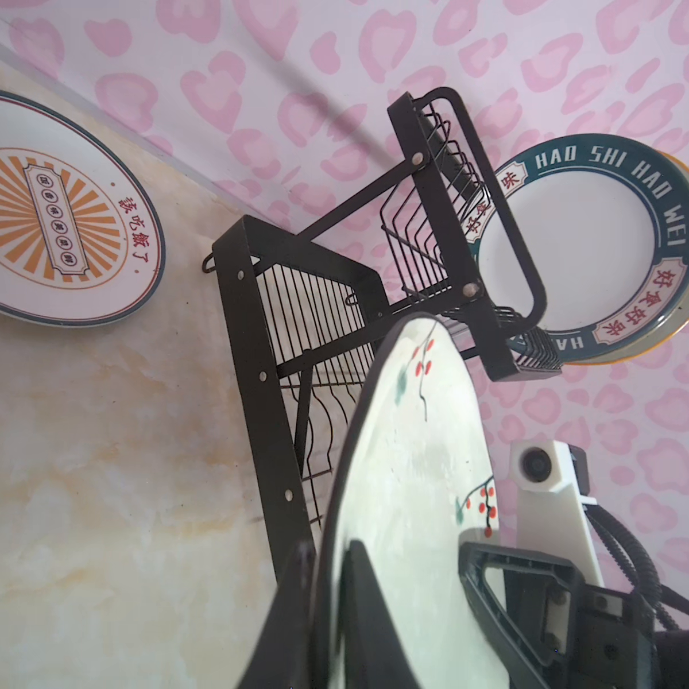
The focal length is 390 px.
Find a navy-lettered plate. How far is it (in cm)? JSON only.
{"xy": [620, 231], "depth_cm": 36.0}
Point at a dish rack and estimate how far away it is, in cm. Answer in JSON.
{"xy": [310, 307], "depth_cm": 51.9}
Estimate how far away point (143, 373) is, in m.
0.315
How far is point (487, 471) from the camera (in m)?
0.217
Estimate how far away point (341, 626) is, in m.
0.077
